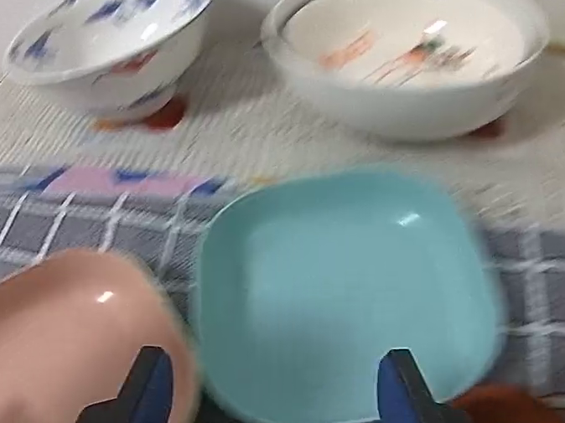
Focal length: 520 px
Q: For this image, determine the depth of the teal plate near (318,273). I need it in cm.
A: Approximately 27.9 cm.
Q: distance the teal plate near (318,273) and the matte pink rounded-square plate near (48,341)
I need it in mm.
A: Approximately 157 mm.
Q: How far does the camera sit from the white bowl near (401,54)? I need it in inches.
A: Close to 15.6 in.
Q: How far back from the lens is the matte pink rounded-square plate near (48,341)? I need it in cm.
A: Roughly 26.7 cm from the viewpoint.
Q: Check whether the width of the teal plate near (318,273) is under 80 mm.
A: No.
